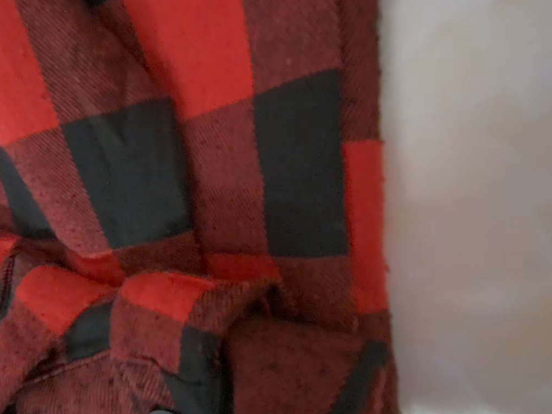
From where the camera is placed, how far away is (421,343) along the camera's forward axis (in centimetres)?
9.9

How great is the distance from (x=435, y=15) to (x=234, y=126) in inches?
1.86

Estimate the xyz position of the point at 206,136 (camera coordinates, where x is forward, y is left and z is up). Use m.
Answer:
(0.098, 0.019, 0.017)

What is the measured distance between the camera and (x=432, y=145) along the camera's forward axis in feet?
0.30

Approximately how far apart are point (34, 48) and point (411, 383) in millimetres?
131

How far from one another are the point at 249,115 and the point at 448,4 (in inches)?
1.79

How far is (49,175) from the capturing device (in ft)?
0.32

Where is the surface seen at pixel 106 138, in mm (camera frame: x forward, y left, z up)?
(94, 45, 17)

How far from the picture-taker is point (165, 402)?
0.278ft

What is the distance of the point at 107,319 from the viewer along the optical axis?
91 mm

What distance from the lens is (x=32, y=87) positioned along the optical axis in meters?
0.09

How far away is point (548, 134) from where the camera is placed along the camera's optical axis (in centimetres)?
8.3

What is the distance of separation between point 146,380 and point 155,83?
7.3 centimetres

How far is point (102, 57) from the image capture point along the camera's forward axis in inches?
3.67

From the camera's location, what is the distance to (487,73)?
0.09 meters

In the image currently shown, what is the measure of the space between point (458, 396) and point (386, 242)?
0.04 m

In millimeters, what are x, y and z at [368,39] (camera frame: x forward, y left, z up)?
(88, -19, 34)
